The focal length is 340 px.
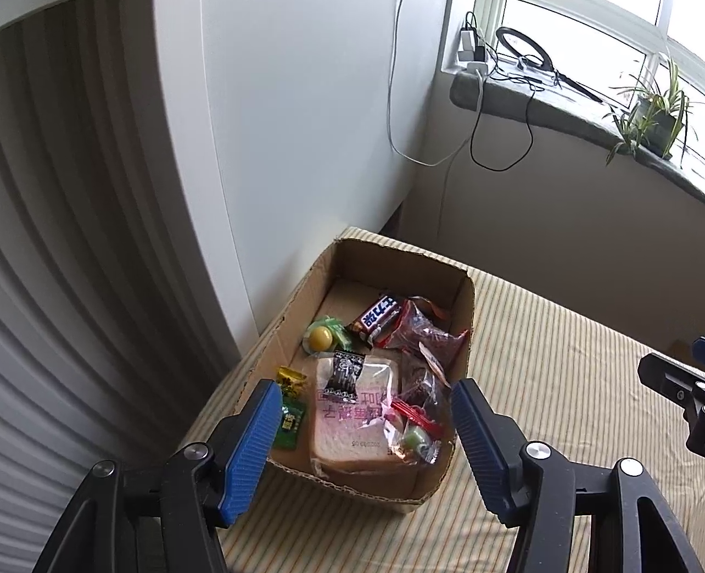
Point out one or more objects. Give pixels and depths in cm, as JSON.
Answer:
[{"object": "open brown cardboard box", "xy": [461, 316], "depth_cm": 35.5}, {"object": "yellow-and-green sweet", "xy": [324, 335], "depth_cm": 34.5}, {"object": "small black sachet", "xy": [346, 371], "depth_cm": 28.3}]

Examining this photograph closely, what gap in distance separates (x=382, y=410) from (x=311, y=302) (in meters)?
0.15

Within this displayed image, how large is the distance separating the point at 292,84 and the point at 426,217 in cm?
66.1

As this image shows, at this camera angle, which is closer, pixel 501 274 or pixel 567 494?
pixel 567 494

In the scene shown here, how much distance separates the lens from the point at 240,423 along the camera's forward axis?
8.8 centimetres

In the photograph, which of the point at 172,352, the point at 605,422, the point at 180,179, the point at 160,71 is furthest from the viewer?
the point at 172,352

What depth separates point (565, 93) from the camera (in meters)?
0.74

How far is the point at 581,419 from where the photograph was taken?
0.30 metres

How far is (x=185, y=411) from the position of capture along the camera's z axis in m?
0.47

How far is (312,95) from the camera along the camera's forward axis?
292mm

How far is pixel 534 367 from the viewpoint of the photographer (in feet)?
1.15

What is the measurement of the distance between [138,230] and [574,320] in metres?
0.55

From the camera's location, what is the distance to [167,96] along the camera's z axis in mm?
147

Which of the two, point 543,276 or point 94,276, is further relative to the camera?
point 543,276

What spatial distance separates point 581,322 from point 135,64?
1.821ft

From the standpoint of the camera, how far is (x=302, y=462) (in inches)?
10.49

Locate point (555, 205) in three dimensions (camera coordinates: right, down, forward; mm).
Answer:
(469, -193, 668)

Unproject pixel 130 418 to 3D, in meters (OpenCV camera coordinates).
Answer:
(-0.305, 0.176, 0.362)
